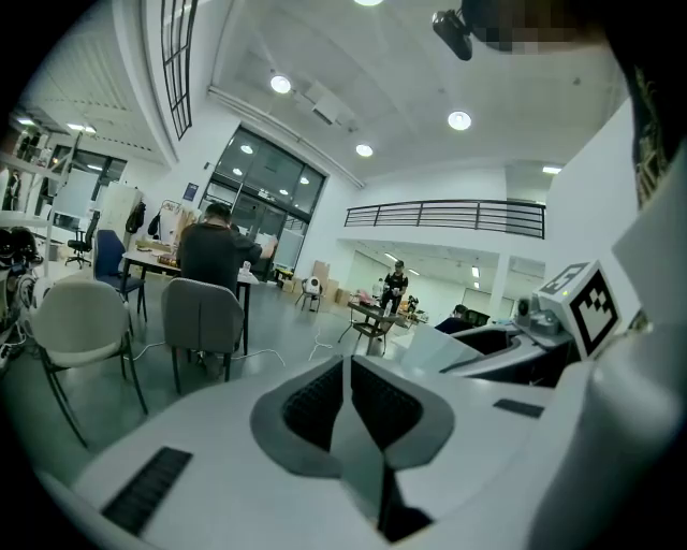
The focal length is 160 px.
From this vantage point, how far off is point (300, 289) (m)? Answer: 5.10 m.
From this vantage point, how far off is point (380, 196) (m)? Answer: 5.39 m.
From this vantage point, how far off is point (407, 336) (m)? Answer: 1.03 m.
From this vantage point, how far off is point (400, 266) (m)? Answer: 2.86 m.
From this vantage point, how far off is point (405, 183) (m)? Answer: 4.74 m.
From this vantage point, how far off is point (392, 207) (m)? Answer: 4.87 m.
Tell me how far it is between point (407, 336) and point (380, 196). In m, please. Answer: 5.55 m.
